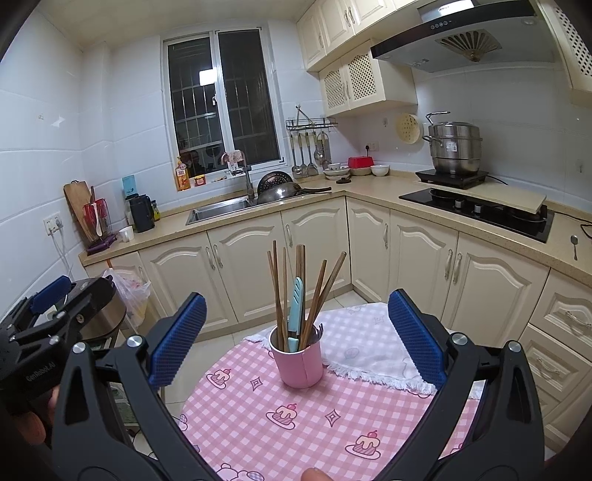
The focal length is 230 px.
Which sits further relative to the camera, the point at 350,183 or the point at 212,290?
the point at 350,183

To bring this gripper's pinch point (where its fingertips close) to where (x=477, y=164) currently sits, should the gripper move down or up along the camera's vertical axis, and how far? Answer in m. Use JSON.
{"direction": "up", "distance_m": 0.329}

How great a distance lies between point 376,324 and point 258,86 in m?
1.881

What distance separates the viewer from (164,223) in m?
1.334

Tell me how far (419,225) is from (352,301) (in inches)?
33.72

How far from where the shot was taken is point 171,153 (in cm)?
147.2

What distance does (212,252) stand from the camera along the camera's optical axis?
3.931ft

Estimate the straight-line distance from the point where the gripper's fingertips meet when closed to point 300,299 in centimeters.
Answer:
24.1

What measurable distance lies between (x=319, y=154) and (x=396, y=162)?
64.2 centimetres

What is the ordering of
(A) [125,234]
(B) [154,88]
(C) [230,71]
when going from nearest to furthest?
(A) [125,234], (B) [154,88], (C) [230,71]

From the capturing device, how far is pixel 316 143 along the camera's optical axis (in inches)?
72.37

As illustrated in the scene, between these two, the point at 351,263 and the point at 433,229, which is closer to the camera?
the point at 433,229

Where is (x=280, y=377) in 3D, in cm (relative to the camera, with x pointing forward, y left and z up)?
(36.4, 3.4, -28.3)

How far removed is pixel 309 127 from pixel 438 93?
1.066 metres

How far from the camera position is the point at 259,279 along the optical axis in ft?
4.425

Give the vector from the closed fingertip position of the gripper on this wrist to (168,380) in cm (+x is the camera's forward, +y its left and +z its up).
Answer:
(-6.6, 5.2, -2.3)

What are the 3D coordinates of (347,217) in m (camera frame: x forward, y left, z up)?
(1.449, -0.316, 0.071)

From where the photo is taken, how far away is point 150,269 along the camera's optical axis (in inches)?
42.51

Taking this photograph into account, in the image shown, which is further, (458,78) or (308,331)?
(458,78)

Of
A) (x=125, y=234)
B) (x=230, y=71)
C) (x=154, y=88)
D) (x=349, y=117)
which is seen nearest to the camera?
(x=125, y=234)

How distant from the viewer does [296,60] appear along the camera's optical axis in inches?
61.62

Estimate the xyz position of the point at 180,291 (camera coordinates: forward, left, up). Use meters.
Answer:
(1.182, 0.694, -0.375)

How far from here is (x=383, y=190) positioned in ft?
4.093

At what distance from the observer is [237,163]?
1561mm

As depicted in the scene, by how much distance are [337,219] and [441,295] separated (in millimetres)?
796

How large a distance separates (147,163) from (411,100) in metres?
1.901

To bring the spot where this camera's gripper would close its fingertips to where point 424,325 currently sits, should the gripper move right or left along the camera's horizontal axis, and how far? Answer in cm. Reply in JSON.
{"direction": "right", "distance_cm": 5.1}
